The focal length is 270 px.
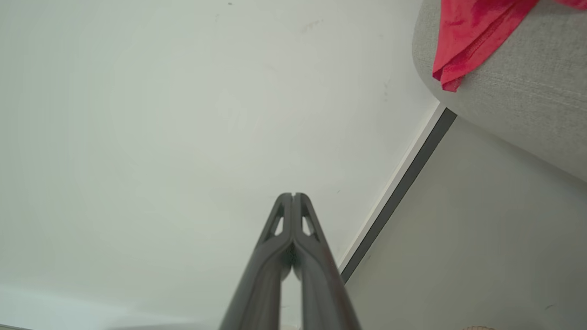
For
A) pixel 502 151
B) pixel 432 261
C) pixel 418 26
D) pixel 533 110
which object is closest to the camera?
pixel 533 110

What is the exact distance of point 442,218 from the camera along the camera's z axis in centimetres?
63.2

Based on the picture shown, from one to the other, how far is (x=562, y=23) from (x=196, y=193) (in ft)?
2.391

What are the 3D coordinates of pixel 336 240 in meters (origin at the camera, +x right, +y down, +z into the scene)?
(0.140, 0.245, 0.841)

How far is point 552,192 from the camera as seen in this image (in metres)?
0.426

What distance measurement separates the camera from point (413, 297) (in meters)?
0.636

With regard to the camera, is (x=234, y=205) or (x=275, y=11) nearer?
(x=275, y=11)

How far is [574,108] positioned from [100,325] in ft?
4.503

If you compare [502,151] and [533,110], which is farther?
[502,151]

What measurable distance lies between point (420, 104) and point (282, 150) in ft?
1.190

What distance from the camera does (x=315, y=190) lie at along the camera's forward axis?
0.746 meters

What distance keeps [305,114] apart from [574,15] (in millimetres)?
512

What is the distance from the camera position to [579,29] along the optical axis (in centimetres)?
15.5

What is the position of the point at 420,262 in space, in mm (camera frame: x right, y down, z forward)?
(324, 248, 649)

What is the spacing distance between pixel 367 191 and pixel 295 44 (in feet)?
1.435

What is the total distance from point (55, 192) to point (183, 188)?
331 millimetres

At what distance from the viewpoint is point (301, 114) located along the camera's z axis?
64.5 centimetres

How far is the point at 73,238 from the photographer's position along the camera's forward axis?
0.746 meters

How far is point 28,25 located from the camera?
0.510 meters

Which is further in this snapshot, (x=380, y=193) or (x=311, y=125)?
(x=380, y=193)

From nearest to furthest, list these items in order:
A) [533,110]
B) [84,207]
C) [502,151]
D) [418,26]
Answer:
[533,110]
[418,26]
[502,151]
[84,207]

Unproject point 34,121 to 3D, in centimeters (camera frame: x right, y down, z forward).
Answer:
(-58.9, -10.0, 59.0)

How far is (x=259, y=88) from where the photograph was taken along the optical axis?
611 mm
